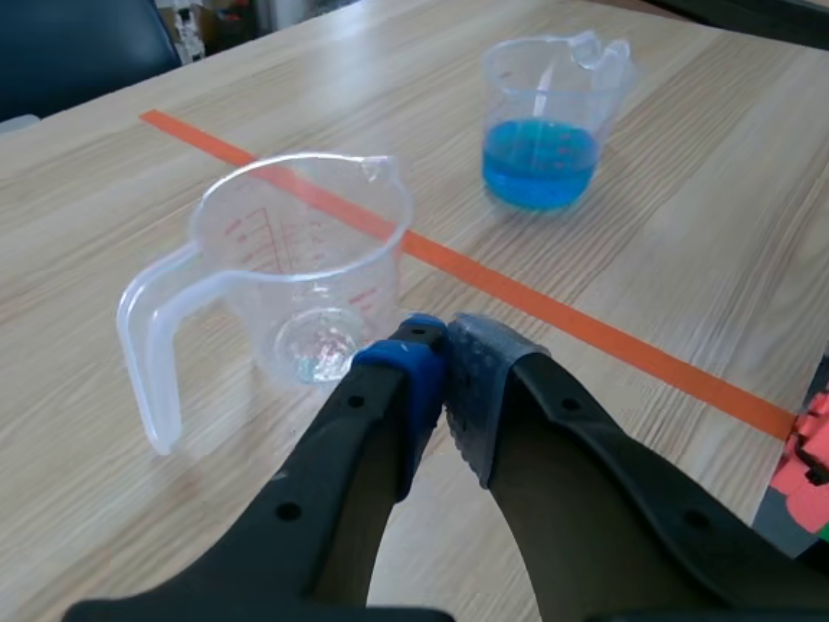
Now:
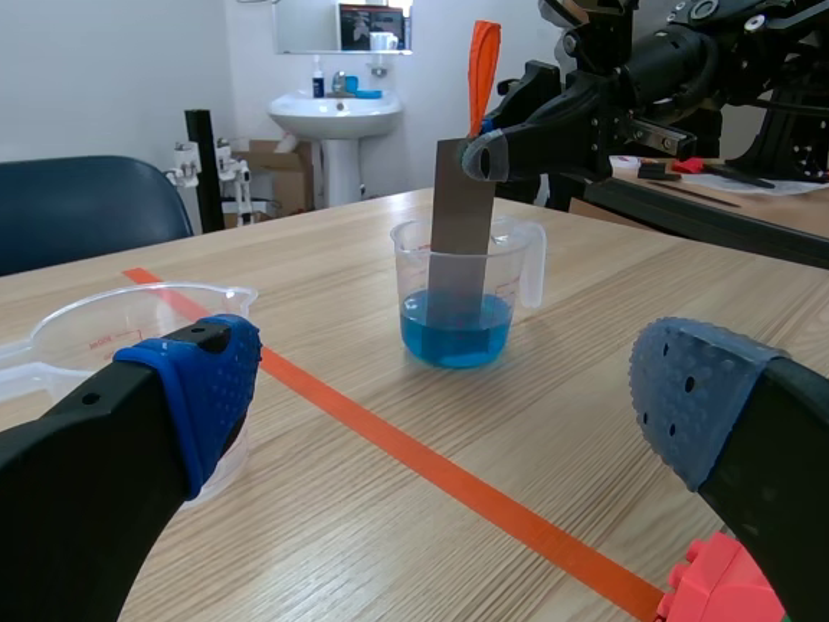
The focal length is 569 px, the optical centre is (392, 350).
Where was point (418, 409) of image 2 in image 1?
[524, 256]
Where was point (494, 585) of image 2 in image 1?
[651, 420]
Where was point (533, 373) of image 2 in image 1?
[619, 208]
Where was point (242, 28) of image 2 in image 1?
out of view
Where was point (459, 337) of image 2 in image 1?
[555, 178]
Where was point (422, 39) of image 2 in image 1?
out of view
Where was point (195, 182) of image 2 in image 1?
out of view
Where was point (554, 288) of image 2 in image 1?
hidden
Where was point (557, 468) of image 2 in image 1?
[671, 306]
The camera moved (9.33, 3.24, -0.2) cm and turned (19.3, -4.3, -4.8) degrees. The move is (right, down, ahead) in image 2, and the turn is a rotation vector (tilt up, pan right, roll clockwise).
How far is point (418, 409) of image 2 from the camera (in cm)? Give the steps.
Match in image 1: (524, 256)
Lens distortion: small
With the camera's turn undone = (524, 256) rotated by (-19.3, 4.3, 4.8) degrees = (570, 463)
Shift in x = 570 - 418 = 152 px
Pixels from centre = 570 - 392 = 178 px
Depth = (focal length * move right - pixels from centre * move ahead) / shift = (569 * 9.33 - 178 * (-0.2)) / 152 = (5308.77 - (-35.6)) / 152 = 5344.37 / 152 = 35.2 cm
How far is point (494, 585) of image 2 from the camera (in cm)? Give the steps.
Match in image 1: (651, 420)
Lens distortion: small
With the camera's turn undone = (651, 420) rotated by (-19.3, 4.3, 4.8) degrees = (723, 667)
Shift in x = 723 - 494 = 229 px
Pixels from centre = 723 - 392 = 331 px
Depth = (focal length * move right - pixels from centre * move ahead) / shift = (569 * 9.33 - 331 * (-0.2)) / 229 = (5308.77 - (-66.2)) / 229 = 5374.97 / 229 = 23.5 cm
